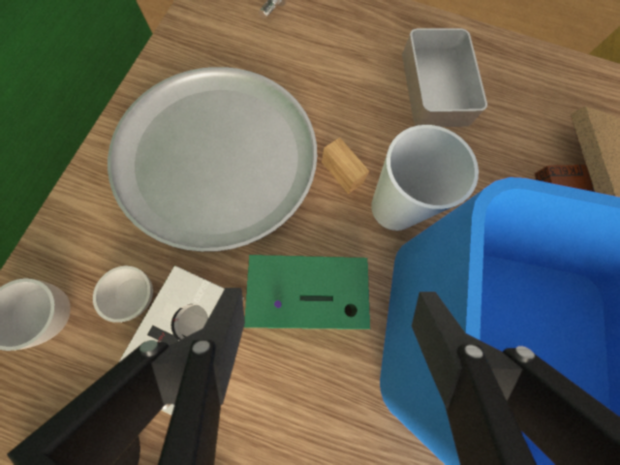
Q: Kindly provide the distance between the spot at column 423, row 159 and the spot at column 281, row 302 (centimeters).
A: ~19.2 cm
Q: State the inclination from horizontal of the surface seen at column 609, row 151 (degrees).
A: ~19°
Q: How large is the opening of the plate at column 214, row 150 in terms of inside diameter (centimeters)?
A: ~21.6 cm
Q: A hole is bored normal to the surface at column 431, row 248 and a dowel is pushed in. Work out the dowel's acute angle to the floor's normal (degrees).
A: ~90°
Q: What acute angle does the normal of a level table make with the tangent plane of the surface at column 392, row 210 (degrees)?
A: ~7°
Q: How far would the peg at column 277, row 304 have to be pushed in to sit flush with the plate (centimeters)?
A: ~1.1 cm
